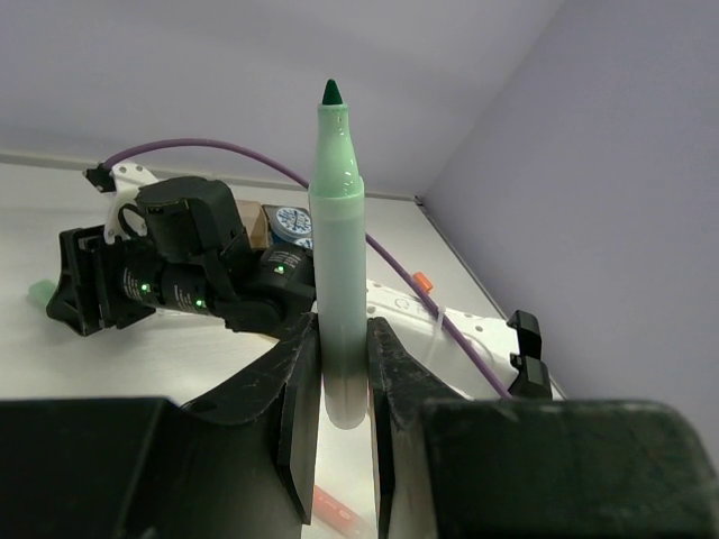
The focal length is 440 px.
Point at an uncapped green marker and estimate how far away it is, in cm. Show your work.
Pixel: (338, 225)
Opposite edges: (314, 255), (365, 254)
Apparent size = sqrt((365 - 314)^2 + (255 - 254)^2) = 51 px
Actual size ≈ 1.4 cm
Depth = focal length * actual size / apparent size = 440 * 1.4 / 51 = 12.1 cm
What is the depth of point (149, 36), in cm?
56.8
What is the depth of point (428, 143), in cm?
99.8
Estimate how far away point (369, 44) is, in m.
0.729
